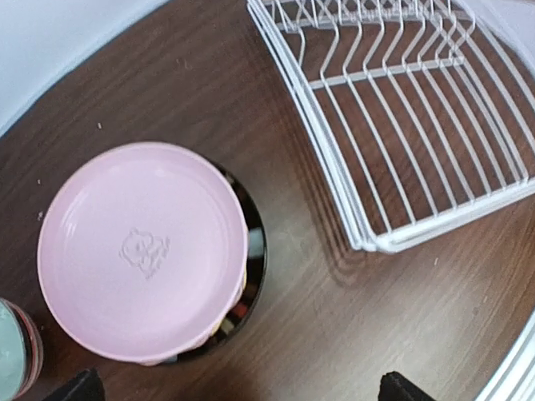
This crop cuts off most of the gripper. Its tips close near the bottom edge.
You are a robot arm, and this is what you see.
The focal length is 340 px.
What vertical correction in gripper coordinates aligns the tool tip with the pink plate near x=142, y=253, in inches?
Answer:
You'd move 2.6in down.
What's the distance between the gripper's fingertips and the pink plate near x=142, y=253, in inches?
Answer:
That's about 9.0in.
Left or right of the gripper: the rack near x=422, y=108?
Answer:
Right, I think.
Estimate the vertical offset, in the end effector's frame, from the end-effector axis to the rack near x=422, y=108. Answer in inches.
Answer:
Move 2.6in up.
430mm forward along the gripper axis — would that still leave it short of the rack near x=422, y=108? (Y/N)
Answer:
N
